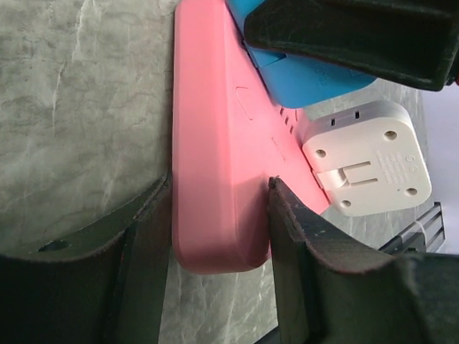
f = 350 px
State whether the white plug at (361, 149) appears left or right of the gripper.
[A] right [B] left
[A]
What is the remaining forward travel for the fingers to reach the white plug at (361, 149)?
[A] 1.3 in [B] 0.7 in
[A]
